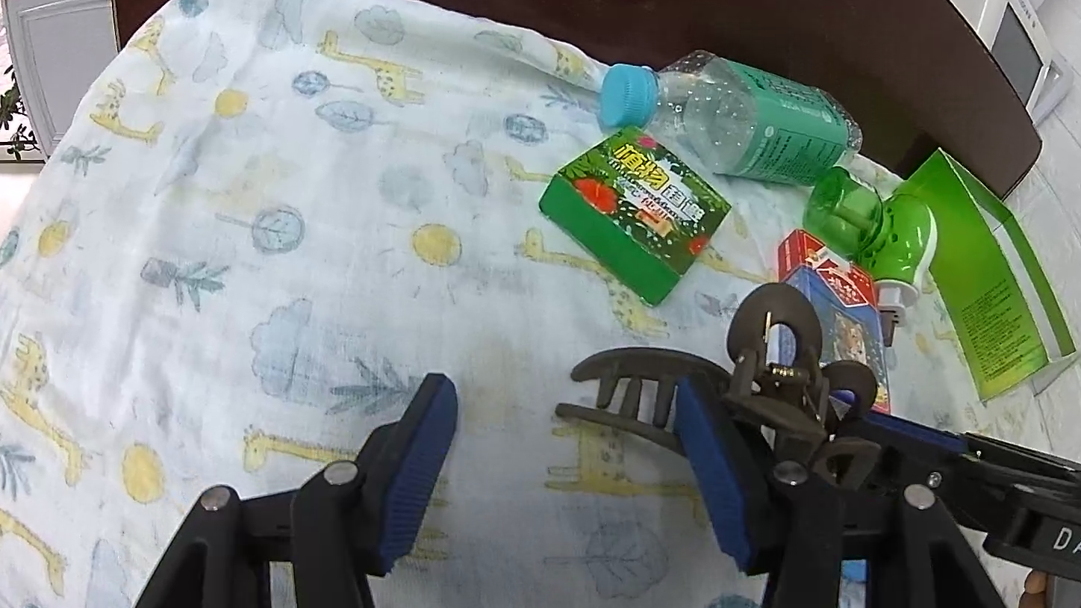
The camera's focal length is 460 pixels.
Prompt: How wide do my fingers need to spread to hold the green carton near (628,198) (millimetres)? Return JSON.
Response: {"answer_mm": 57}

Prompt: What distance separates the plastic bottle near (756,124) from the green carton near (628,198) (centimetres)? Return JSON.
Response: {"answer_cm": 8.0}

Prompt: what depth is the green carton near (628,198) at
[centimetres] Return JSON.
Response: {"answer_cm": 16.6}

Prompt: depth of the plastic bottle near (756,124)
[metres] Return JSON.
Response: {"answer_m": 0.192}

